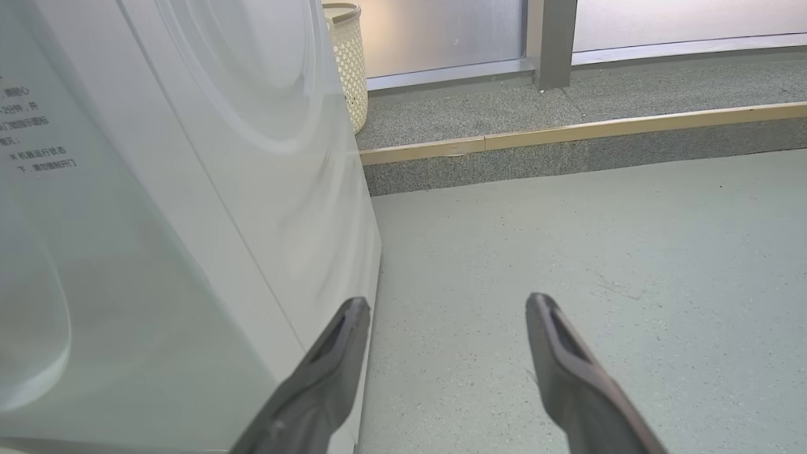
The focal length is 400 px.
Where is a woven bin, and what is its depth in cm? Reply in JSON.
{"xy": [342, 12], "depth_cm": 78.5}
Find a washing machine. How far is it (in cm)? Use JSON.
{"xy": [155, 241], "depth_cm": 21.6}
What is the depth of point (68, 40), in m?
0.157
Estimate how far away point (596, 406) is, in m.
0.074
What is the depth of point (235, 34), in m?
0.291
